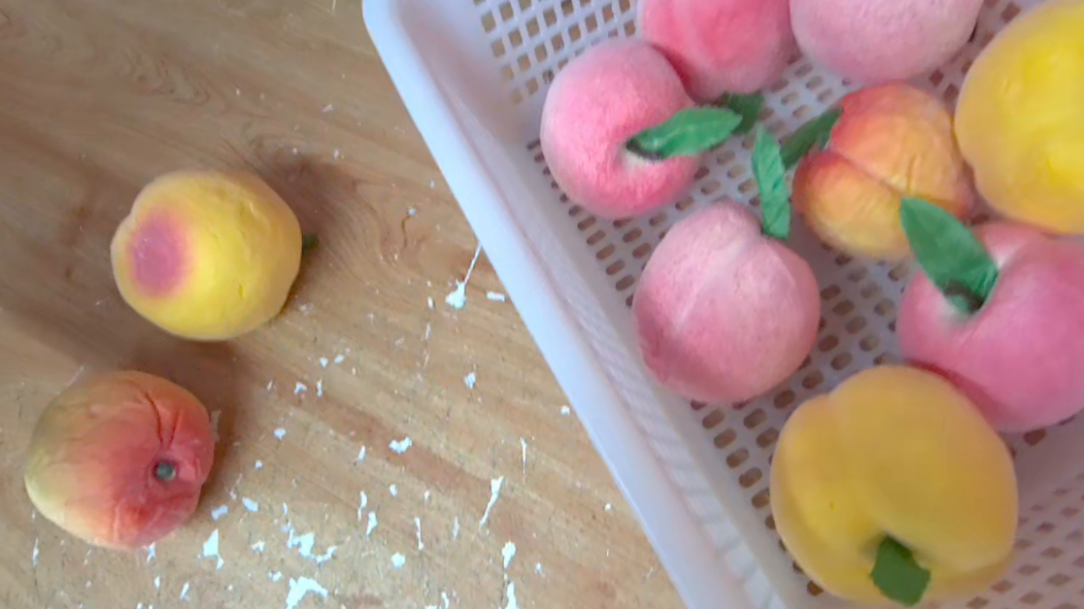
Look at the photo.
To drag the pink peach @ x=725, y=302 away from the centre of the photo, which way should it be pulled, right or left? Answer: right
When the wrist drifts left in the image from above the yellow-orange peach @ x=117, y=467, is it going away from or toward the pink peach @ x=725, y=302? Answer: away from
